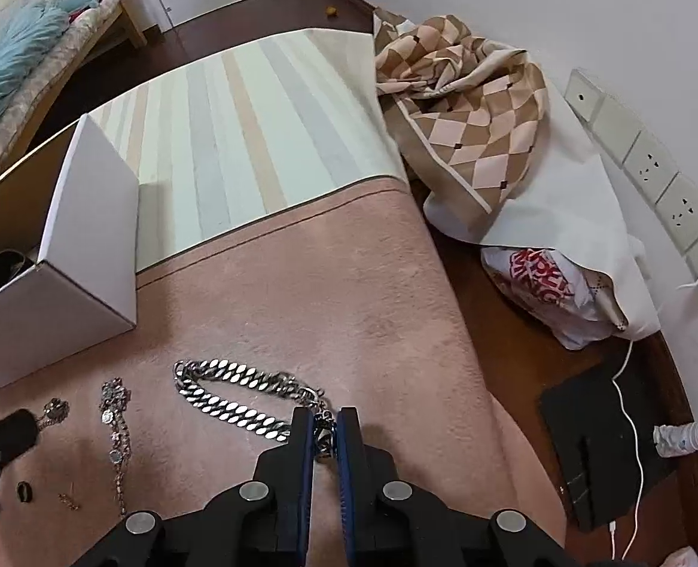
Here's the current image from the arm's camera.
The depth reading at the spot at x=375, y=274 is 16.8 centimeters.
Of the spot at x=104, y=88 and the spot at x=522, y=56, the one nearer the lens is the spot at x=522, y=56.
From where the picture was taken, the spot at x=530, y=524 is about 6.0 centimeters away.
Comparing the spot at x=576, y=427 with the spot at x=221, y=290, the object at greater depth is the spot at x=576, y=427.
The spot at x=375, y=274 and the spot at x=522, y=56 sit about 57.9 centimeters from each other.
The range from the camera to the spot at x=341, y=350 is 15.2 centimeters.
